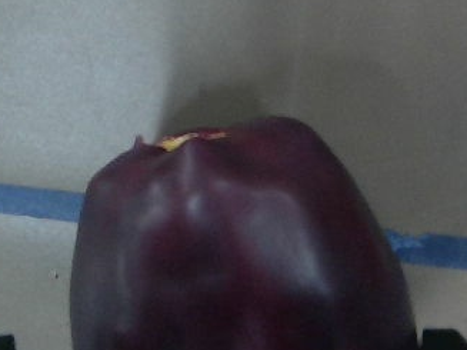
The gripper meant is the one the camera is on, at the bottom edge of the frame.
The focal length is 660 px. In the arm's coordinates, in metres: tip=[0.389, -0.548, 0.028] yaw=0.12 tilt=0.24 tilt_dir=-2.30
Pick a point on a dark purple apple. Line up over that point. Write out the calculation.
Dark purple apple: at (243, 316)
Going straight down, the gripper lands at: (227, 277)
Offset right in the picture ≈ 0.009 m
Offset up in the picture ≈ 0.027 m, ignoring height (the point only appears below the landing spot because of the viewpoint)
Picture right, in the arm's axes = (cos(yaw), sin(yaw)) = (cos(0.12), sin(0.12)) = (0.993, 0.120)
Picture up, in the arm's axes = (-sin(yaw), cos(yaw)) = (-0.120, 0.993)
Move = offset right * picture right + offset up * picture up = 0.009 * (0.993, 0.120) + 0.027 * (-0.120, 0.993) = (0.006, 0.028) m
Goal = tip + move = (0.389, -0.548) + (0.006, 0.028) = (0.395, -0.520) m
Length of the move = sqrt(0.006^2 + 0.028^2) = 0.029 m
Lined up already (within 0.02 m)? 0.029 >= 0.02, so no
